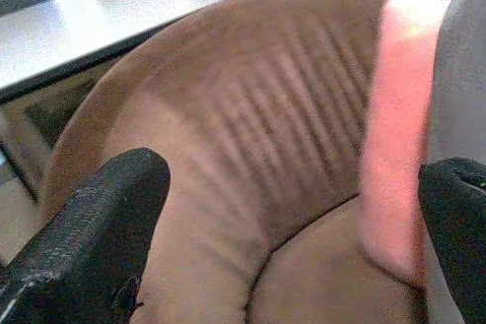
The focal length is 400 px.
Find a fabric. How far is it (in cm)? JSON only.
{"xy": [247, 92], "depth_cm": 58.9}
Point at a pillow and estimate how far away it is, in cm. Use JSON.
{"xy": [394, 148], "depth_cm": 47.5}
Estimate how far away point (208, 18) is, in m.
0.62
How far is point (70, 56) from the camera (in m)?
0.64
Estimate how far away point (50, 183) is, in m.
0.45
